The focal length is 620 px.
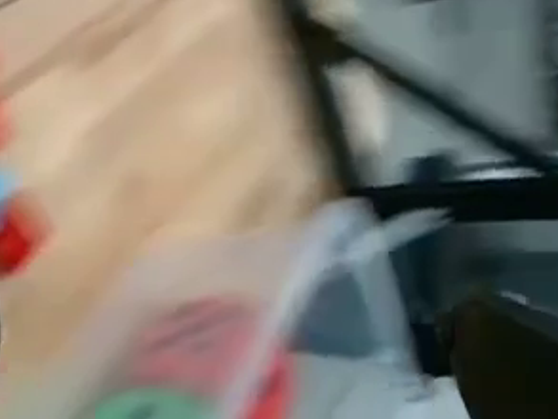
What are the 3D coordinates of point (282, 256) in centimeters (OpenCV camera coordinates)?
(0.1, 2.5, 33.6)

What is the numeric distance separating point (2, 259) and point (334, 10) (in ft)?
1.755

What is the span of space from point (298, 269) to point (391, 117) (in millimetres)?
625

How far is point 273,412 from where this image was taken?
410 mm

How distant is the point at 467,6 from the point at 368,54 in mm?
496

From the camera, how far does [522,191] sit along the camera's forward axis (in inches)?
25.22

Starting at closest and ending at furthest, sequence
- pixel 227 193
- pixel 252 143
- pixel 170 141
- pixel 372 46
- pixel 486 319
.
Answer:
pixel 486 319 → pixel 170 141 → pixel 227 193 → pixel 252 143 → pixel 372 46

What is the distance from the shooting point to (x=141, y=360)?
15.03 inches

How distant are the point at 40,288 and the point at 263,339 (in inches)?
5.86

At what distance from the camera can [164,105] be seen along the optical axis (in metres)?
0.451

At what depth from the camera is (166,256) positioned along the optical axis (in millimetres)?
448

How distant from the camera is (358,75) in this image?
0.784 metres

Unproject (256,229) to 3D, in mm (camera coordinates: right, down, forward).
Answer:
(-22, 18, 561)

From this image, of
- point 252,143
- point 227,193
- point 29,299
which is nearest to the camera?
point 29,299

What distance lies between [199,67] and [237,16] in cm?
8.3

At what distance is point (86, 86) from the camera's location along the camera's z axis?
0.380m

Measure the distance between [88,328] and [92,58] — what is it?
17.4 cm

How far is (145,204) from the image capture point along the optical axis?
429 mm

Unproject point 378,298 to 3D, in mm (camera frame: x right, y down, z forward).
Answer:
(59, 55, 404)

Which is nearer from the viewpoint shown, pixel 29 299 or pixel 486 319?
pixel 486 319

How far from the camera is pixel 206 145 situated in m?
0.498

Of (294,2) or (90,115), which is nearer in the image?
(90,115)
